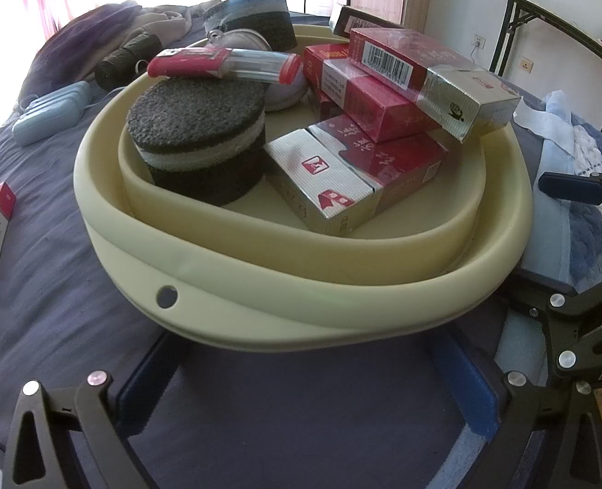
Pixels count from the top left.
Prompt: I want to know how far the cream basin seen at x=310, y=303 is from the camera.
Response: 0.073 m

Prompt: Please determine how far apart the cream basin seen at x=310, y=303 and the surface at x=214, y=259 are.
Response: 0.030 m

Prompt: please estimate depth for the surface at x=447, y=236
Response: 0.095 m

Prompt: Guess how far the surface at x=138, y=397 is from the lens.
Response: 0.069 m

